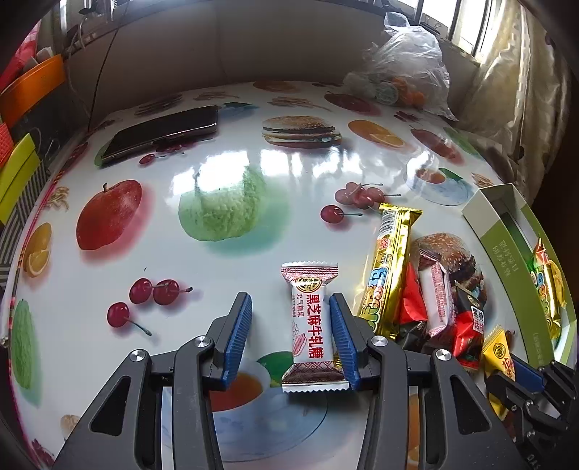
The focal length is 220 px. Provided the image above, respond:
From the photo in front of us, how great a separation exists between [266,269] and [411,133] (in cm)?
30.6

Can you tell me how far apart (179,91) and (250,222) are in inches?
15.32

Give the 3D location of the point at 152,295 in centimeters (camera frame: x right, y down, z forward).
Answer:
(-8.9, 3.5, 12.4)

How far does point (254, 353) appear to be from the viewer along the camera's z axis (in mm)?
112

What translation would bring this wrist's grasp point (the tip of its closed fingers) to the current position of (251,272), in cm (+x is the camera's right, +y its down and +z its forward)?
(-2.3, -1.6, 0.9)

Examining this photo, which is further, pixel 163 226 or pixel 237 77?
pixel 237 77

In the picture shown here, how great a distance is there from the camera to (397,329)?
0.335 feet

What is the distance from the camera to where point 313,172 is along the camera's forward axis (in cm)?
19.6

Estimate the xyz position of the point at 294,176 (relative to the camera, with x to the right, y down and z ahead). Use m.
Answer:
(0.005, -0.059, 0.191)

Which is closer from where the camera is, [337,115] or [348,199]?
[348,199]

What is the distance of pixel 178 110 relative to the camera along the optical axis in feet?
0.885

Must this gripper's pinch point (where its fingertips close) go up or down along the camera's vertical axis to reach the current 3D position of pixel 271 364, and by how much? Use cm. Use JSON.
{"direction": "down", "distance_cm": 3.2}

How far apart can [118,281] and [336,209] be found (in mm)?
177

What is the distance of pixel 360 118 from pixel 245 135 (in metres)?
0.174

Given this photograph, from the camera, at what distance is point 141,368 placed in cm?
5.7

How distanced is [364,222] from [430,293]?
0.075 m

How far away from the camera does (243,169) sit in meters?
0.192

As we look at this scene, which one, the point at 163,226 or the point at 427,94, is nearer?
the point at 163,226

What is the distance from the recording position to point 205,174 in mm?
186

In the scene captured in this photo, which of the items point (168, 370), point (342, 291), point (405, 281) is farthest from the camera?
point (342, 291)

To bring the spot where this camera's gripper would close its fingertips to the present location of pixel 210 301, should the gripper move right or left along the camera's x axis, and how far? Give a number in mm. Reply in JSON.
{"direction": "left", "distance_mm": 47}

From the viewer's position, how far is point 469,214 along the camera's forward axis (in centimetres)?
17.6

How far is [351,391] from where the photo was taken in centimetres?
10.2

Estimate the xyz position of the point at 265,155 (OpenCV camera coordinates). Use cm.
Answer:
(-2.2, -8.5, 20.5)

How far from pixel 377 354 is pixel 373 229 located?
0.113 m

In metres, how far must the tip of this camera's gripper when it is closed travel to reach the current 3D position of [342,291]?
0.035

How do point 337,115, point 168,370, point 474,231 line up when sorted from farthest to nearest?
point 337,115
point 474,231
point 168,370
